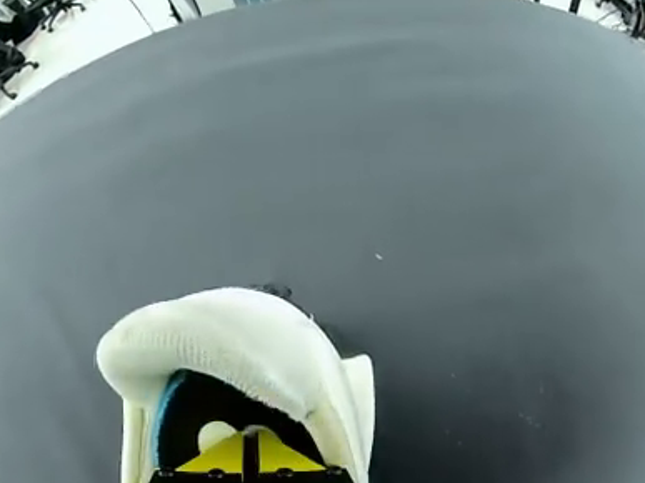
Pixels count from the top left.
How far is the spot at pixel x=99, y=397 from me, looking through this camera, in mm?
Around 161 millimeters.
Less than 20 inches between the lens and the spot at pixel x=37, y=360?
Yes
